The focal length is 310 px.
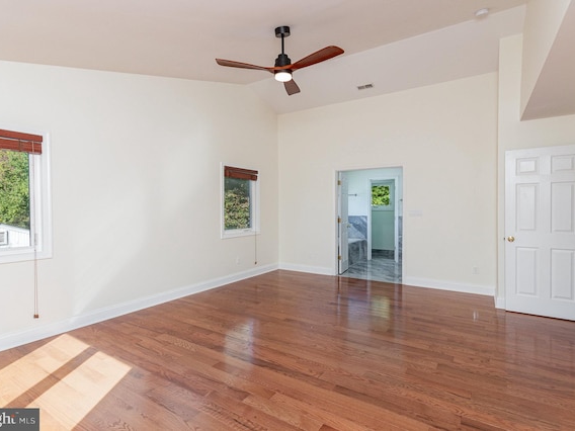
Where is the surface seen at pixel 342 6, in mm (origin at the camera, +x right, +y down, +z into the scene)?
(523, -1974, 2959)

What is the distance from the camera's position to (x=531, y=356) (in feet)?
8.88

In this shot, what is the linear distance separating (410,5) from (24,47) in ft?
11.8

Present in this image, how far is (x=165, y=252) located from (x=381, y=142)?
12.9 ft

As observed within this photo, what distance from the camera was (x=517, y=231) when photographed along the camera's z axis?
3.83 meters

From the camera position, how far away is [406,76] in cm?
481

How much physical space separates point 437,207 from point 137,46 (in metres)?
4.59

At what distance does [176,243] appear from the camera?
4600 millimetres

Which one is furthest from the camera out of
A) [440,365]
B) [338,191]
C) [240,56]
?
[338,191]

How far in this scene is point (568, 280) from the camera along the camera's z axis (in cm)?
355

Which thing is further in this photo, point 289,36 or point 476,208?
point 476,208

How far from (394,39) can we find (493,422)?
160 inches

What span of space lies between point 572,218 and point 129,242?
17.4ft

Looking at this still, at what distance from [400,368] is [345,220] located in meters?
4.01

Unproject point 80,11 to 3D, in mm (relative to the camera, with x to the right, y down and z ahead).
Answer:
(-1602, -1581, 2468)

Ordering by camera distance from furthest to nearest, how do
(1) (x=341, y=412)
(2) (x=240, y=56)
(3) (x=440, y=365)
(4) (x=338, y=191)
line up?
1. (4) (x=338, y=191)
2. (2) (x=240, y=56)
3. (3) (x=440, y=365)
4. (1) (x=341, y=412)

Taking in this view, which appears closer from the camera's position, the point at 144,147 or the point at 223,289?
the point at 144,147

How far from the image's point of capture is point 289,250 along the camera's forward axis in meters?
6.55

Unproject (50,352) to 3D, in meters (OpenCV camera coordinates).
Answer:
(-2.19, 1.27, 2.94)

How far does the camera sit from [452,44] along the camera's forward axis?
400cm

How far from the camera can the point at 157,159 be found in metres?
4.33

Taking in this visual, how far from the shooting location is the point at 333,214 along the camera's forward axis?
6.02 metres

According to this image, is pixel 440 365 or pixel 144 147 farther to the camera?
pixel 144 147
